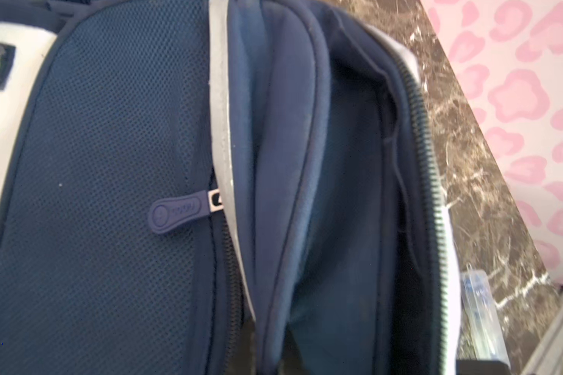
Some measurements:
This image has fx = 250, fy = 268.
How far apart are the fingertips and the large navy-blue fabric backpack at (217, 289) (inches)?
1.2 inches
